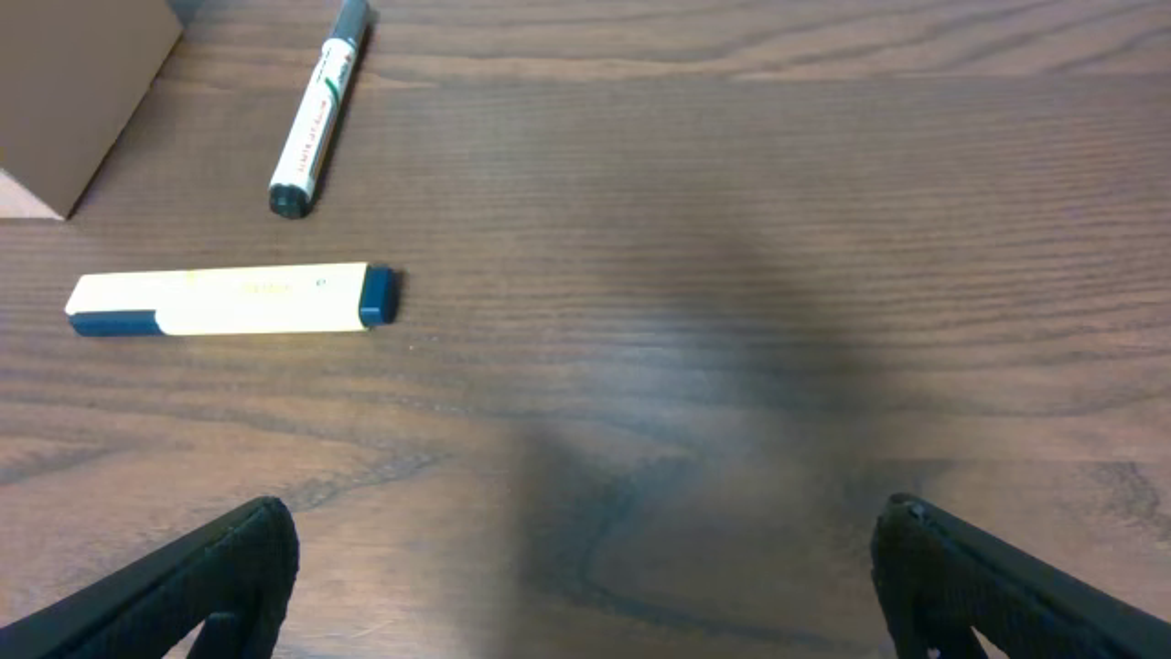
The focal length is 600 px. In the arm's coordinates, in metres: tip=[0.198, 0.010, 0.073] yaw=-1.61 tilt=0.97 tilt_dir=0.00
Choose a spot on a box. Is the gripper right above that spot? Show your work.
Box: pixel (83, 46)
Going straight down, the gripper lands at: (596, 606)
Gap right in the image ≈ -0.227 m
Gap up in the image ≈ 0.223 m
Image right, in the arm's axes = (cos(yaw), sin(yaw)) = (cos(-1.61), sin(-1.61)) = (-0.039, -0.999)
Image up, in the arm's axes = (-sin(yaw), cos(yaw)) = (0.999, -0.039)
Move = gap right * image right + gap up * image up = -0.227 * (-0.039, -0.999) + 0.223 * (0.999, -0.039) = (0.232, 0.218) m
Target = tip + move = (0.198, 0.010) + (0.232, 0.218) = (0.430, 0.228) m
Distance to move = sqrt(0.232^2 + 0.218^2) = 0.318 m
Lined up (within 0.02 m)? 0.318 >= 0.02, so no
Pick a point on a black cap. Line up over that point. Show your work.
Black cap: pixel (286, 194)
Going straight down, the gripper lands at: (596, 606)
Gap right in the image ≈ -0.124 m
Gap up in the image ≈ 0.150 m
Image right, in the arm's axes = (cos(yaw), sin(yaw)) = (cos(-1.61), sin(-1.61)) = (-0.039, -0.999)
Image up, in the arm's axes = (-sin(yaw), cos(yaw)) = (0.999, -0.039)
Move = gap right * image right + gap up * image up = -0.124 * (-0.039, -0.999) + 0.150 * (0.999, -0.039) = (0.155, 0.118) m
Target = tip + move = (0.198, 0.010) + (0.155, 0.118) = (0.353, 0.128) m
Distance to move = sqrt(0.155^2 + 0.118^2) = 0.195 m
Already lined up (within 0.02 m)? 0.195 >= 0.02, so no
